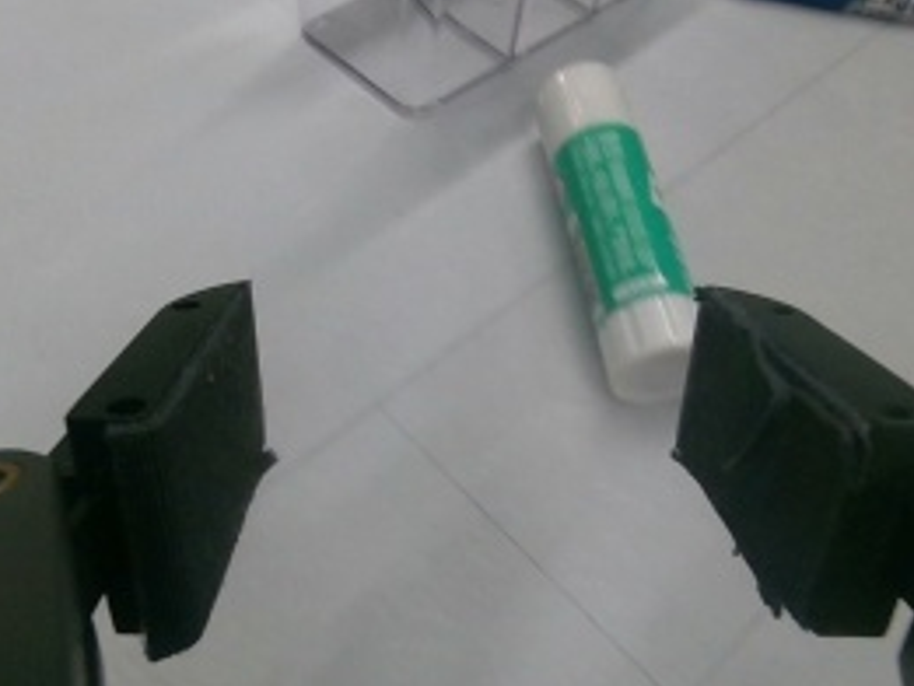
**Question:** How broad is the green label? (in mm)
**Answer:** 22

